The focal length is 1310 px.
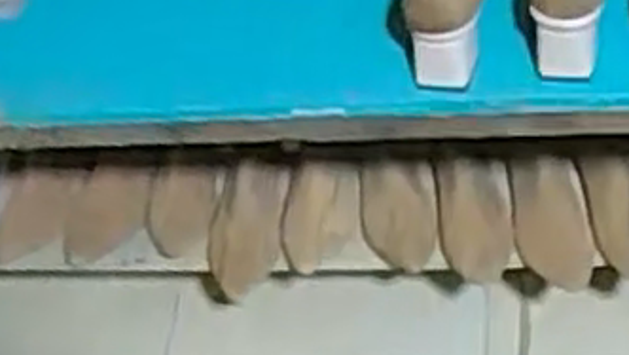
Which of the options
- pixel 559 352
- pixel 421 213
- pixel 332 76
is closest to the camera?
pixel 332 76

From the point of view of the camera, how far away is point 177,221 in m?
1.54

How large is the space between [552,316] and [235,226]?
1.471 feet

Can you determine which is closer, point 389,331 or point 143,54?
point 143,54

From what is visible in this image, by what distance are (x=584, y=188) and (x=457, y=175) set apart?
0.16 metres

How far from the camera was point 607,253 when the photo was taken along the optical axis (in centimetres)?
142.7

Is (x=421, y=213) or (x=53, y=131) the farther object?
(x=421, y=213)

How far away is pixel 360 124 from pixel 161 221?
1.638 ft

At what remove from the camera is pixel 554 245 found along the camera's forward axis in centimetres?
144.4

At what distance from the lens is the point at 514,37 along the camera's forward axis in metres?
1.09

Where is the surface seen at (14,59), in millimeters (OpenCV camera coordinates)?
(-269, -107, 1217)

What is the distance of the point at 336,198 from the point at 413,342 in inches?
11.10

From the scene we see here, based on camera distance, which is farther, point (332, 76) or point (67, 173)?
point (67, 173)

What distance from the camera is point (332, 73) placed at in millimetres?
1093

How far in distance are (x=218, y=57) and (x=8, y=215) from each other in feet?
1.65

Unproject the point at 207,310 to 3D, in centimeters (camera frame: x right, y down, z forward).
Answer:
(-13.8, 17.2, 175.1)

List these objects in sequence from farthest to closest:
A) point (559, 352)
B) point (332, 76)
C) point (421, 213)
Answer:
point (559, 352) > point (421, 213) > point (332, 76)

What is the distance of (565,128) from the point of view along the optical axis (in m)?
1.07

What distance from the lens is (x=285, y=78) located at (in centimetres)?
111.6

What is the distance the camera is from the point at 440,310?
169.3 cm

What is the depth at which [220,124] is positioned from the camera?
1.11m

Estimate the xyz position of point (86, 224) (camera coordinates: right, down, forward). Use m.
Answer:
(-0.260, 0.053, 1.554)

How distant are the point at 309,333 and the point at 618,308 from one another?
1.316ft
